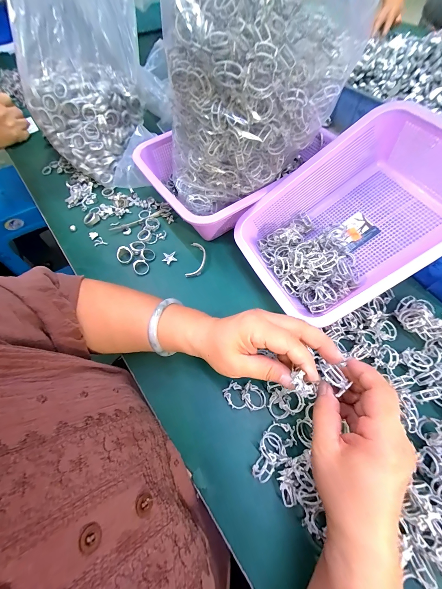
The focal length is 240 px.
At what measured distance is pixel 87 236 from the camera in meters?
0.41

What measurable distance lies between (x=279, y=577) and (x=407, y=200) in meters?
0.45

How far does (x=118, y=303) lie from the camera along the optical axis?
27.7 centimetres

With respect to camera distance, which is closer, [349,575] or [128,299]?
[349,575]

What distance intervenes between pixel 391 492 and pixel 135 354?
27.3 centimetres

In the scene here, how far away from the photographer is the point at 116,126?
428 mm

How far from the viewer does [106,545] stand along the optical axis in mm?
152

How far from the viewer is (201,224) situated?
321 mm

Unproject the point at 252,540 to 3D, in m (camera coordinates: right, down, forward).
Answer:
(0.032, 0.244, 0.236)

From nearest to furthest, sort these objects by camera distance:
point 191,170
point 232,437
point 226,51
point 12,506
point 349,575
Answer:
point 12,506 < point 349,575 < point 226,51 < point 232,437 < point 191,170

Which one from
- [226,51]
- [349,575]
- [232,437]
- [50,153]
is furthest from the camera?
[50,153]

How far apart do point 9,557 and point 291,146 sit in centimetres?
42.4

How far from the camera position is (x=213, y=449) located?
0.888ft

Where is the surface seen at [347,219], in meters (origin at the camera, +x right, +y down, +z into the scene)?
(0.187, -0.110, 0.351)

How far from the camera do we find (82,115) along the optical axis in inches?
15.46

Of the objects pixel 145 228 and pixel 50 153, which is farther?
pixel 50 153

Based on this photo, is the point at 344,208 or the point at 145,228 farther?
the point at 145,228

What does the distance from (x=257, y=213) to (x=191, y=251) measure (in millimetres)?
122

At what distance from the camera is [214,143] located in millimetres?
280

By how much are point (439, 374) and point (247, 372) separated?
0.23 meters

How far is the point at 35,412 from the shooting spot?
0.542ft

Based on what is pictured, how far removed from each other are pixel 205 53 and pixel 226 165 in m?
0.11

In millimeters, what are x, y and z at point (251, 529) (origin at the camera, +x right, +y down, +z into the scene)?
(30, 236, 240)
